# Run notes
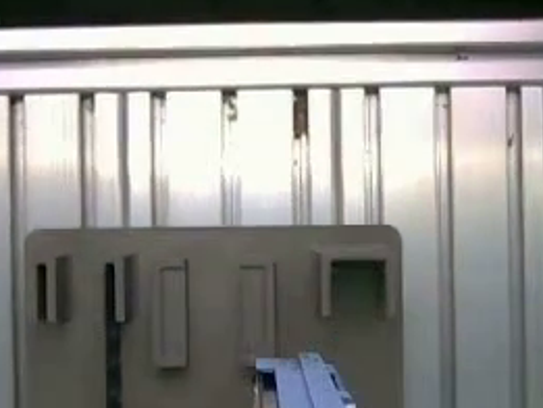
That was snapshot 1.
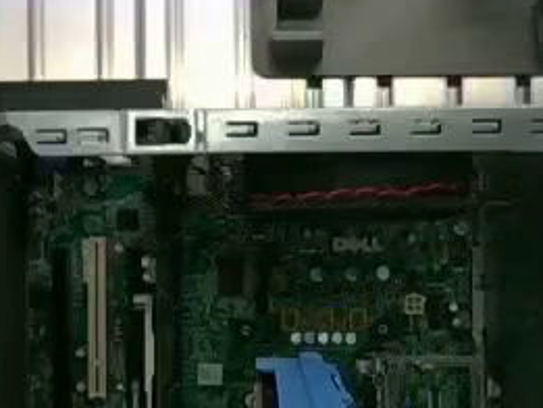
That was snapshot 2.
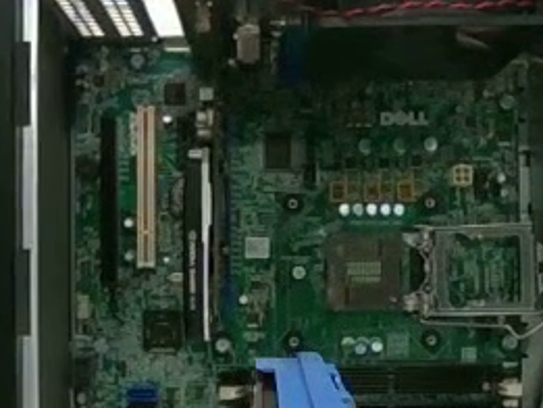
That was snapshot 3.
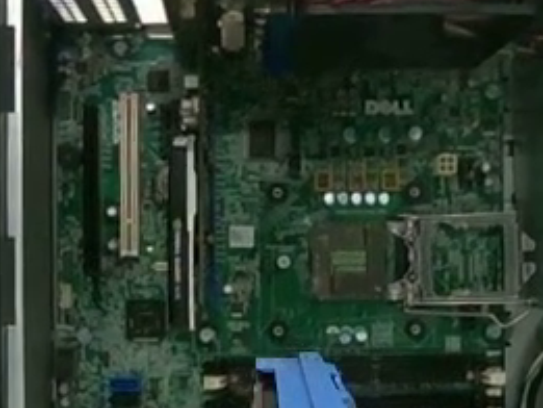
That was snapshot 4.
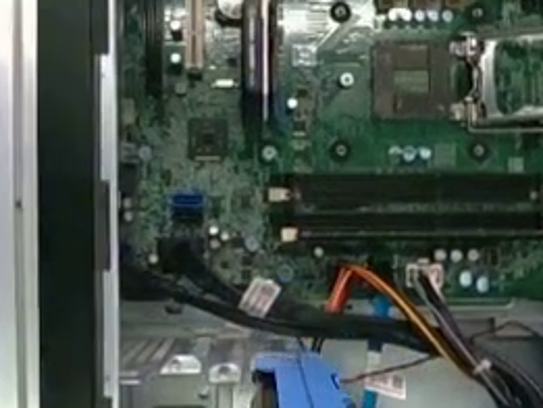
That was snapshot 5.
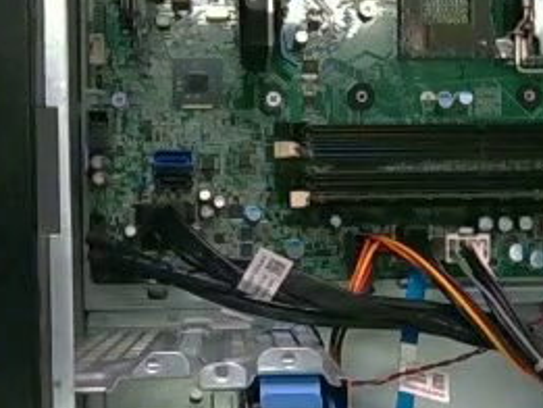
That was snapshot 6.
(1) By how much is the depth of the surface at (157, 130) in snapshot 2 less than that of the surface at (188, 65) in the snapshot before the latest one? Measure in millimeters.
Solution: 135 mm
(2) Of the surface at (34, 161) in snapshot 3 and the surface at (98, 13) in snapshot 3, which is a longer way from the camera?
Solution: the surface at (98, 13) in snapshot 3
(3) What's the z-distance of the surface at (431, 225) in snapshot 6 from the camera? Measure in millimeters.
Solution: roughly 358 mm
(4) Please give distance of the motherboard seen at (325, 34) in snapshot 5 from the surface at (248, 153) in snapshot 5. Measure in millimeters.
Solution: roughly 76 mm
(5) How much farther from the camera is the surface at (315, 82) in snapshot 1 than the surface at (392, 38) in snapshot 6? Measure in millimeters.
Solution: 98 mm
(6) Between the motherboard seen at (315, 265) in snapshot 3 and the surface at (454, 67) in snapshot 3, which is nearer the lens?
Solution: the surface at (454, 67) in snapshot 3
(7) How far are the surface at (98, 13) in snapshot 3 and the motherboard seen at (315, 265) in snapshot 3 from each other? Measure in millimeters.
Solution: roughly 171 mm
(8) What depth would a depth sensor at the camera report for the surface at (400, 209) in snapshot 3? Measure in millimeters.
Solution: roughly 445 mm
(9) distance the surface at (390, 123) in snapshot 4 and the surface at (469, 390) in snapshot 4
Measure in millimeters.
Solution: roughly 151 mm
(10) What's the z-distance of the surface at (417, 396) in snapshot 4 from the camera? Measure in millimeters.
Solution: roughly 441 mm
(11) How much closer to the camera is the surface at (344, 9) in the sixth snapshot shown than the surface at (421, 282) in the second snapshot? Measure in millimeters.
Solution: 80 mm
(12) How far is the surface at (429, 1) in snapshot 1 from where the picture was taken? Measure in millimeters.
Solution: roughly 1323 mm
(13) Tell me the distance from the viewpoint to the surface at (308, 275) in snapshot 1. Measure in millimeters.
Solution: roughly 451 mm
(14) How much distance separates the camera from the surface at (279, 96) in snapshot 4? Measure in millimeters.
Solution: roughly 454 mm
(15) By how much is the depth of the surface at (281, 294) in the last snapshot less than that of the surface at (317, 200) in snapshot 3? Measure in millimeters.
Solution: 156 mm
